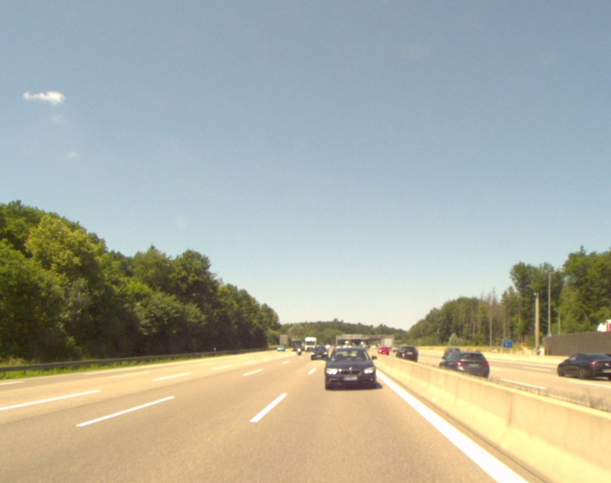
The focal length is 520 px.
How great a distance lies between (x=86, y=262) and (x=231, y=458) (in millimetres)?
49341

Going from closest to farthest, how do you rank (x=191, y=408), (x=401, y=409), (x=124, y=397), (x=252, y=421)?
1. (x=252, y=421)
2. (x=401, y=409)
3. (x=191, y=408)
4. (x=124, y=397)

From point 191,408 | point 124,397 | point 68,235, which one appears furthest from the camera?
point 68,235

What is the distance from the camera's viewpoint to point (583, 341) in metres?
55.7

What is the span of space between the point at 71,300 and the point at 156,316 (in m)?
18.4

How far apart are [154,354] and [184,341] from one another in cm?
1649

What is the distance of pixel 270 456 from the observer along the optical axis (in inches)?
290

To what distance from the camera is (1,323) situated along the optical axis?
3879cm

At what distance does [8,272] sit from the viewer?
3940 centimetres

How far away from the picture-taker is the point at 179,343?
76926 mm

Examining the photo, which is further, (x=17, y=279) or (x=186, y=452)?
(x=17, y=279)

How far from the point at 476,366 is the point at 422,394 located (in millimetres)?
8865

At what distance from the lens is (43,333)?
43.8 metres

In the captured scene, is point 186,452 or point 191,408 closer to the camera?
point 186,452

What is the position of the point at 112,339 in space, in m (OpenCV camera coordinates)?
(-20.00, 10.40, 55.07)

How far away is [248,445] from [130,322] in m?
54.9

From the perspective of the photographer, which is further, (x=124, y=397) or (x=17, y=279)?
(x=17, y=279)

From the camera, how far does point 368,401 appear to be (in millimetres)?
14111

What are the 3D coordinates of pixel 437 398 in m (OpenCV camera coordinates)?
(3.18, 3.76, 11.91)

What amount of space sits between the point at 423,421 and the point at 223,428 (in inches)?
161

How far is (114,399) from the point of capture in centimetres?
1693

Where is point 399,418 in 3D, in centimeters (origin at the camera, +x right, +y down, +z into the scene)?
(203, 377, 1055)

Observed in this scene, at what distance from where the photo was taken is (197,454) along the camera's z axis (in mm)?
7828
